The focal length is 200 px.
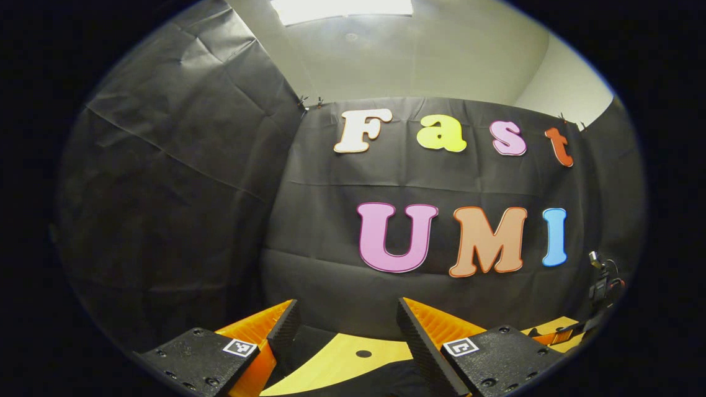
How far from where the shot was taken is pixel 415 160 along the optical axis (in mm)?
837

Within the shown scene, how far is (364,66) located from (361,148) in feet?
5.805

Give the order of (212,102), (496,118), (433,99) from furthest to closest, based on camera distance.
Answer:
(433,99) → (496,118) → (212,102)

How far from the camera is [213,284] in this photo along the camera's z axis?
1.542 ft

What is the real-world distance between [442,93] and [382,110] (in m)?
1.601

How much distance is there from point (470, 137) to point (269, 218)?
3.550 ft

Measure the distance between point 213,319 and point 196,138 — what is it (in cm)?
66.8

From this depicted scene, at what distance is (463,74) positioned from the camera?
1.507 metres

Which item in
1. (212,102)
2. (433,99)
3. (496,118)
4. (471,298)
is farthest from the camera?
(433,99)

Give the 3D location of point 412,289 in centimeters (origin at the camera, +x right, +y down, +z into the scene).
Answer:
(22.9, 39.5, 65.3)

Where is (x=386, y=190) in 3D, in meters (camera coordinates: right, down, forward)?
(0.143, -0.041, 0.837)

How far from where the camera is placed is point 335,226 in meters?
0.839

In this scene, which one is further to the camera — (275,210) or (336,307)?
(275,210)

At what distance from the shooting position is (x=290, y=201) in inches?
36.42

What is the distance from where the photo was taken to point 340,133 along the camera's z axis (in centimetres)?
103.4

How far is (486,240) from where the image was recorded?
2.012 ft

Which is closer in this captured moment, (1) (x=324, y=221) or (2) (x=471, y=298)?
(2) (x=471, y=298)

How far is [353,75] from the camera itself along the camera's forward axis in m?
2.044

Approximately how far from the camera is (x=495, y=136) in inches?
29.48

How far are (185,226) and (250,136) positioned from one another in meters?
0.482

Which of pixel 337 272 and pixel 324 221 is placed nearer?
pixel 337 272

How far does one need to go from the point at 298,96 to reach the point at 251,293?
4.227ft

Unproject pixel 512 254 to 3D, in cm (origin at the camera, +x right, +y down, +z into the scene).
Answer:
(63.6, 24.4, 56.0)
